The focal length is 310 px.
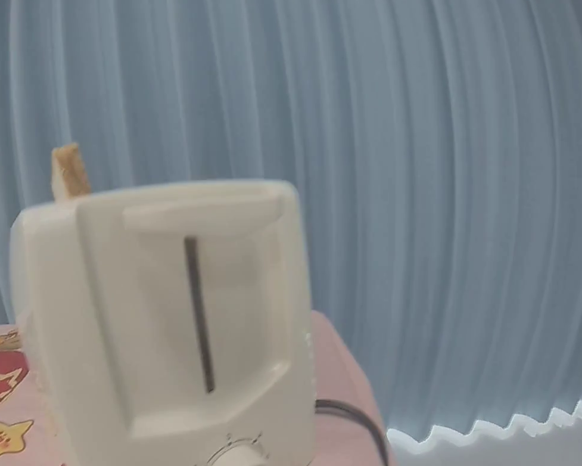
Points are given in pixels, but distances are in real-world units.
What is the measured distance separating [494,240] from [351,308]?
0.543m

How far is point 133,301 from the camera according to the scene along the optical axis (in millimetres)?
86

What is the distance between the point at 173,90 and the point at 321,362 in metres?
0.883

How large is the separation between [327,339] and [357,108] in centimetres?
77.8

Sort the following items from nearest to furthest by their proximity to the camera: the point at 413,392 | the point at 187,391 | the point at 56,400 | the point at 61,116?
1. the point at 56,400
2. the point at 187,391
3. the point at 61,116
4. the point at 413,392

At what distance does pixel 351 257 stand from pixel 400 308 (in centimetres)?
23.8

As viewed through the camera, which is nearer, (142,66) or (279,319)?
(279,319)

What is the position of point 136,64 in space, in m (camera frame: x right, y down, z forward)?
(-0.438, -0.550, 0.858)

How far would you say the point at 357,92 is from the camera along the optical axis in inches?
36.63

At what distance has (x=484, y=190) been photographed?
980 mm

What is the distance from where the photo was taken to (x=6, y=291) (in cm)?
84.1

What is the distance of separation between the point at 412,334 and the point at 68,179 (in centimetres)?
109.2

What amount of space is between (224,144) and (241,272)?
0.859m

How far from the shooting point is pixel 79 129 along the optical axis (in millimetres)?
852

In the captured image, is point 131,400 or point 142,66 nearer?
point 131,400

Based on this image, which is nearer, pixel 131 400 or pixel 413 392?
pixel 131 400

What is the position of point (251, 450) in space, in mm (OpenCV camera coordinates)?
(-14, 94, 112)

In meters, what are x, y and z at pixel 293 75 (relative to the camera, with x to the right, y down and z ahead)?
(0.023, -0.463, 0.914)

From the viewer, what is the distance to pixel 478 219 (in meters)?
0.987

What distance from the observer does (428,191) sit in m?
0.973

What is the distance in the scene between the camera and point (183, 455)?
0.093 m

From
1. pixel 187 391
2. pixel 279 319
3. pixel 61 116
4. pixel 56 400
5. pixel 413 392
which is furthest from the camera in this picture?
pixel 413 392

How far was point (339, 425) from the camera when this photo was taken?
19.3 centimetres
